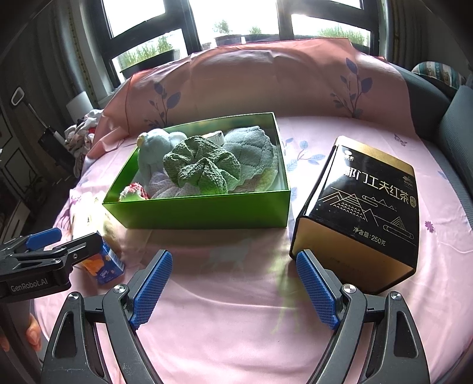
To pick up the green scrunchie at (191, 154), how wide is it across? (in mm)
102 millimetres
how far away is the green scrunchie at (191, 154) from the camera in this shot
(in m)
0.237 metres
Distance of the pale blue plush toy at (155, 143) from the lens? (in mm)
274 millimetres
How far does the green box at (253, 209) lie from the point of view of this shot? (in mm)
206 millimetres
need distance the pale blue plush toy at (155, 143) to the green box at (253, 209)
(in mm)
200 millimetres
